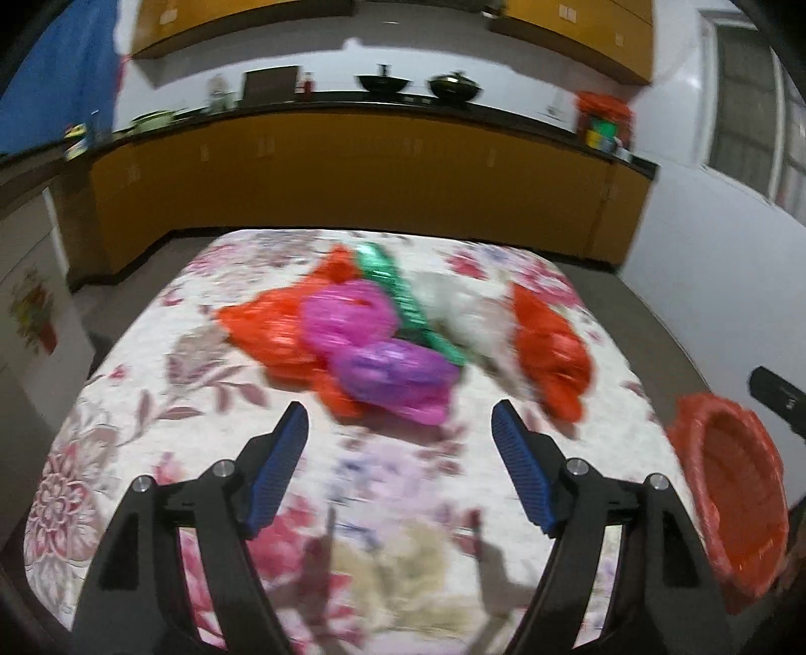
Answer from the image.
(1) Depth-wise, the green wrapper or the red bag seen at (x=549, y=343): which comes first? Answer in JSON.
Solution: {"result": "red bag"}
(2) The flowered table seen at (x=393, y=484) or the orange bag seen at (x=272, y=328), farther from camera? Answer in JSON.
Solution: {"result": "orange bag"}
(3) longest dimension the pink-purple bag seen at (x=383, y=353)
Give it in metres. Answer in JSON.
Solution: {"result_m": 0.078}
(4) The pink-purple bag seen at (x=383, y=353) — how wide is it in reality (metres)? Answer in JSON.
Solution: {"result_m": 0.043}
